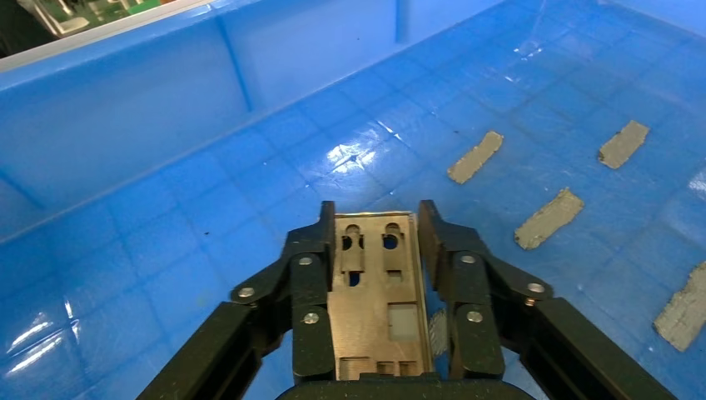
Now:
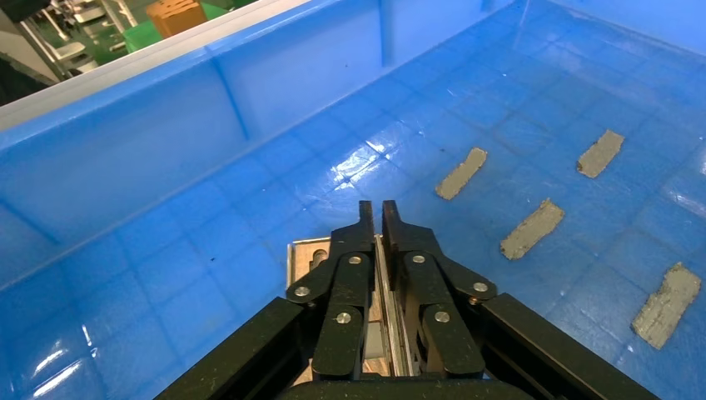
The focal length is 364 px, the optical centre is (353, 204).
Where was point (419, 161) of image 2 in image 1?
[430, 142]
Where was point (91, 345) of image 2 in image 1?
[71, 317]
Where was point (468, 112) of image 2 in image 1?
[484, 95]
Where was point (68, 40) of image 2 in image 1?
[72, 15]
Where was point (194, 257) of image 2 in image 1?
[187, 231]
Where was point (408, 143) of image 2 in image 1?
[420, 123]
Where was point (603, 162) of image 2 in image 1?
[625, 153]
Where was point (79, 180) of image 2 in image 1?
[66, 140]
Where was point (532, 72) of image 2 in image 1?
[552, 58]
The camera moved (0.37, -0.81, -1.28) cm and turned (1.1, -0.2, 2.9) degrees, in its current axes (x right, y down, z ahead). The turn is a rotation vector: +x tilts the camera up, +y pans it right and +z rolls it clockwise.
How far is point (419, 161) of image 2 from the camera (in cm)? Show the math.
Same point in image 1: (430, 142)
Lens distortion: small
With the camera's turn undone = (430, 142) rotated by (-1.1, 0.2, -2.9) degrees = (428, 145)
Disparity in y = 145 - 161 = -16 px
Pixels from centre = 145 - 204 = -59 px
Depth = (focal length * move down - pixels from centre * move ahead) / disparity = (364 * (-0.81) - (-59) * (-1.28)) / (-16) = (-294.84 - 75.52) / (-16) = -370.36 / (-16) = 23.1 cm
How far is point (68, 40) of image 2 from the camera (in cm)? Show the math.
Same point in image 1: (72, 15)
Lens distortion: small
With the camera's turn undone = (72, 15) rotated by (-1.1, 0.2, -2.9) degrees = (68, 38)
Disparity in y = 38 - 40 = -2 px, too small to triangulate
Depth by eye ~ 233.7 cm
